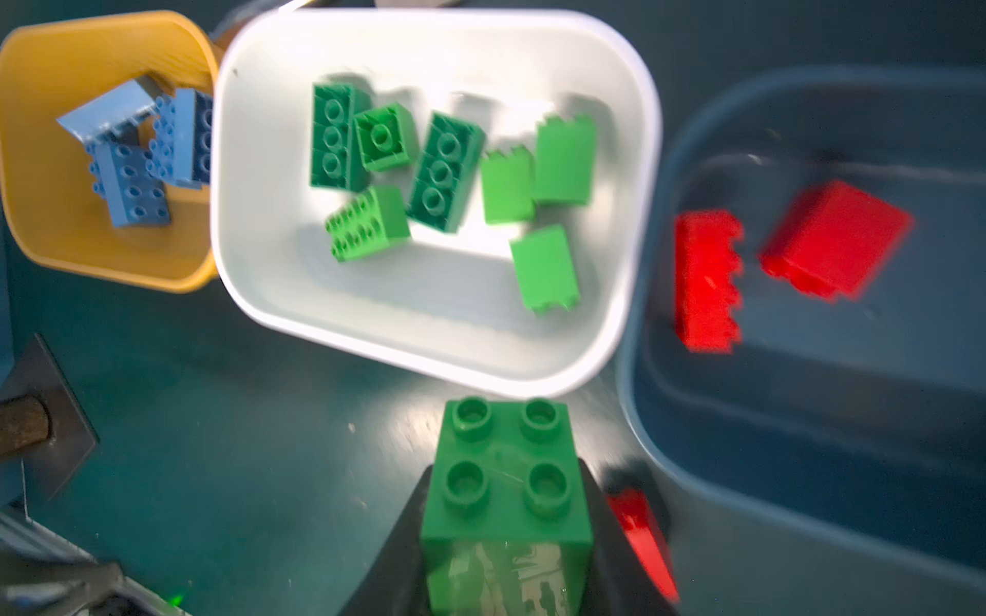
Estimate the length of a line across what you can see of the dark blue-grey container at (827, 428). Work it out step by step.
Physical span ≈ 16.6 cm
Edge pixels: (801, 68), (801, 529)
Apparent span = 529 - 68 = 461 px
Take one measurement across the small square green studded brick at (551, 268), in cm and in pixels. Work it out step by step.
Physical span ≈ 3.1 cm
Edge pixels: (517, 277), (572, 264)
Apparent span = √((572 - 517)² + (277 - 264)²) = 57 px
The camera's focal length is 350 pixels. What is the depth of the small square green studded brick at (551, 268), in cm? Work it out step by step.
Depth = focal length · physical span / apparent span = 350 · 3.1 / 57 = 19.0 cm
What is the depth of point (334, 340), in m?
0.196
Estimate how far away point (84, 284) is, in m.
0.369
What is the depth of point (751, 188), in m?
0.185
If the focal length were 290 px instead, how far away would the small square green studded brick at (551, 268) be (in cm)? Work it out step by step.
Depth = focal length · physical span / apparent span = 290 · 3.1 / 57 = 15.8 cm
